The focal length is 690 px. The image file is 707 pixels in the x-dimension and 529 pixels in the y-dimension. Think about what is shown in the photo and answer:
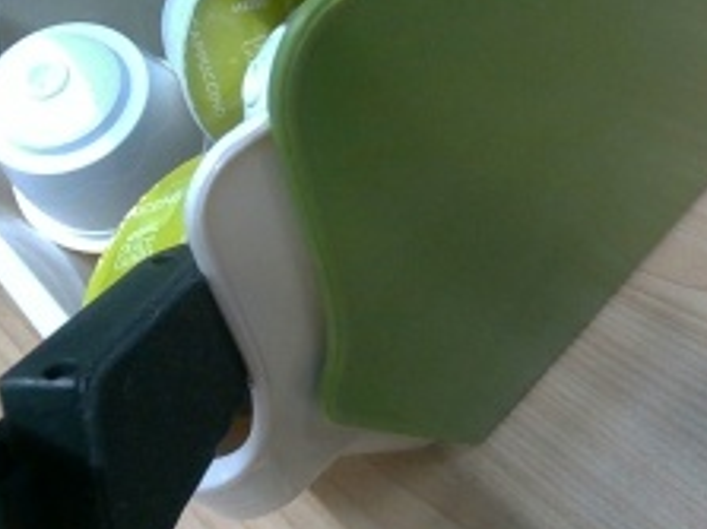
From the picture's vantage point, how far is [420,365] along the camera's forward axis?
0.13 meters

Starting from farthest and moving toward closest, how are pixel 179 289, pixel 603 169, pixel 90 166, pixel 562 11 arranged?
pixel 90 166, pixel 603 169, pixel 562 11, pixel 179 289

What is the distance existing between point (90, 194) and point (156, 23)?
5.4cm

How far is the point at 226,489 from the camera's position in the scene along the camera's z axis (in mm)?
105

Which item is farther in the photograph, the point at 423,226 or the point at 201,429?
the point at 423,226

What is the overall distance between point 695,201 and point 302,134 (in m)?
0.17

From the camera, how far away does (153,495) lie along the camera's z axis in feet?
0.23

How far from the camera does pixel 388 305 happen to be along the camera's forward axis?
108mm

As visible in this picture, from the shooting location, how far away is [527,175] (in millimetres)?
118

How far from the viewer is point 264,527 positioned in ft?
0.56

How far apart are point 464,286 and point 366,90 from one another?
2.02 inches

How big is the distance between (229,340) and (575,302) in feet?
0.35

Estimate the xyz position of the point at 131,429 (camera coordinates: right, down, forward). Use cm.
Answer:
(-1.9, 1.5, 6.5)

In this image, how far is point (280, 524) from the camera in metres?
0.17

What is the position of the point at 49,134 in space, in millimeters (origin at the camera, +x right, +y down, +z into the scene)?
(-65, -28, 159)

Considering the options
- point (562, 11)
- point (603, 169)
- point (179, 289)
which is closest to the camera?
point (179, 289)

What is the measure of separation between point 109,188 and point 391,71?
0.346 ft

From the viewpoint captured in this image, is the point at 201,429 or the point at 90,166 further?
the point at 90,166

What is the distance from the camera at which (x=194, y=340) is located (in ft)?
0.25

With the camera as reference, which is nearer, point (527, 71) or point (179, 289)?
point (179, 289)

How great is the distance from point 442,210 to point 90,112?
0.296 feet

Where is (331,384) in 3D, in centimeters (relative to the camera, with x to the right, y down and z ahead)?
(-0.3, 1.7, 10.1)

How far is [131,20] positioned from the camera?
0.625 feet
